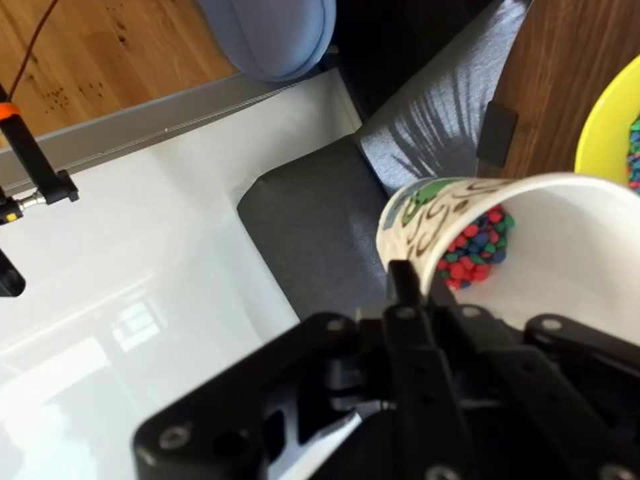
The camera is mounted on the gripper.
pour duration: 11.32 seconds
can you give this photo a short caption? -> gripper tilting a patterned cup of colorful bits
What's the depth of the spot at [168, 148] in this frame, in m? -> Approx. 1.72 metres.
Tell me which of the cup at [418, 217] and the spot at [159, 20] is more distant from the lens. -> The spot at [159, 20].
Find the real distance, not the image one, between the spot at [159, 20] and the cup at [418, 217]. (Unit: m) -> Approx. 1.95 metres.
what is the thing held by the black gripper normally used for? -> holding drinks
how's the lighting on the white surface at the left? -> it's bright and glossy, with window light reflecting off it.
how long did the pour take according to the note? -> 11.32 seconds
